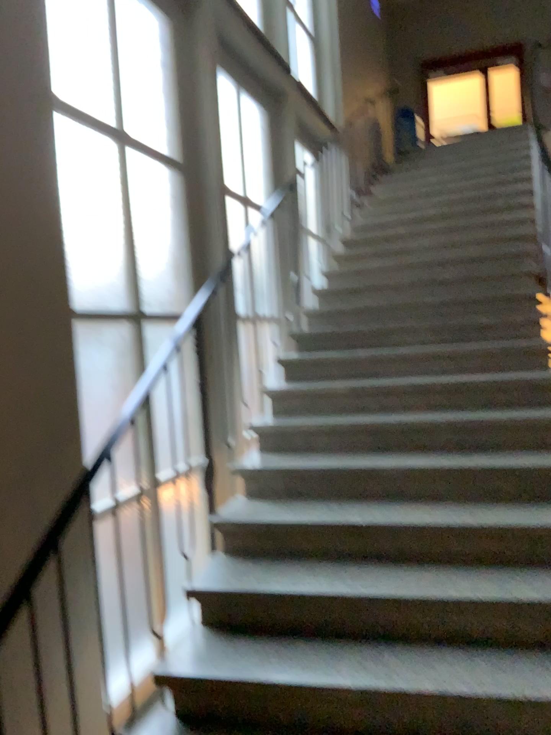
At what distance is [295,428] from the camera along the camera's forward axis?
327cm

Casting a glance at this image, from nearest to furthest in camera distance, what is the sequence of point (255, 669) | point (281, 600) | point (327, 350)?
point (255, 669), point (281, 600), point (327, 350)

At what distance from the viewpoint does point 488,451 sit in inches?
109

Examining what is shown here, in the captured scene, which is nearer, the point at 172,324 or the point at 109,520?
the point at 109,520

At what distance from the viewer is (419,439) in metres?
2.91

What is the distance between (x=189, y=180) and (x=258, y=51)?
1.36m

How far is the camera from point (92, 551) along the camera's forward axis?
1.99m

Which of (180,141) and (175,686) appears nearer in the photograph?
(175,686)

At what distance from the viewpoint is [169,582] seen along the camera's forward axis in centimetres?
276

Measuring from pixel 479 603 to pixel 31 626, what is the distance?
1.45 metres

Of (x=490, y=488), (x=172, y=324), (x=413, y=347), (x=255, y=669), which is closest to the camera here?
(x=255, y=669)

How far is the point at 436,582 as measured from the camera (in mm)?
2184

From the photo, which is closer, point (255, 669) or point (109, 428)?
point (255, 669)

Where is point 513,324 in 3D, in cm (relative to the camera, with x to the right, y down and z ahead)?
(141, -21, 364)

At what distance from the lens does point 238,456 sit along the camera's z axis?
367 cm

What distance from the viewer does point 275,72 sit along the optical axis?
4727 mm

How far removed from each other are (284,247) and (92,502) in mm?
2996

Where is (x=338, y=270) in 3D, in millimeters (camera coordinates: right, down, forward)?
(518, -720, 4961)

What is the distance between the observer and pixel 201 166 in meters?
3.69

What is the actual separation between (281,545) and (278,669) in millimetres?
594

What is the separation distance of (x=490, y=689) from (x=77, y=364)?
6.35ft

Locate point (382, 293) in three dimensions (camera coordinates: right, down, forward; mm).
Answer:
(762, -472, 4375)

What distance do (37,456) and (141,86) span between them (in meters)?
2.46
